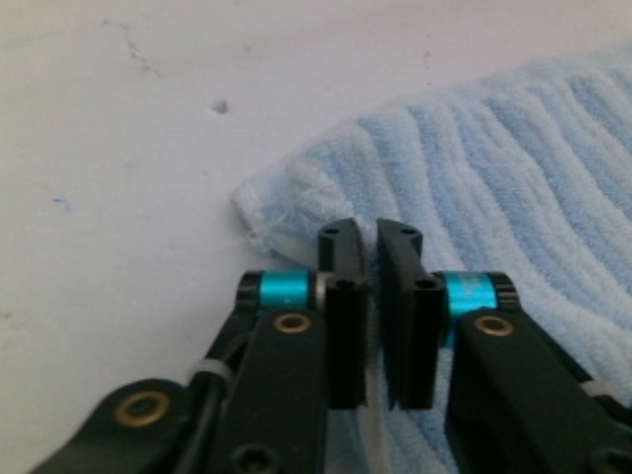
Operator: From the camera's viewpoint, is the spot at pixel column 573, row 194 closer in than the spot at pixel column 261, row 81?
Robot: yes
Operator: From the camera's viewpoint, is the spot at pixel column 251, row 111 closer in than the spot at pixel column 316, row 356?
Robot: no
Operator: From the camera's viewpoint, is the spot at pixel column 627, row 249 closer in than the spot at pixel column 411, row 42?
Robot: yes
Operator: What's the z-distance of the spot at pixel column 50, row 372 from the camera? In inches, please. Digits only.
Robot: 4.0
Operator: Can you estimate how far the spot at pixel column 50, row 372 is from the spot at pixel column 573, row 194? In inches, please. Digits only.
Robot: 5.7
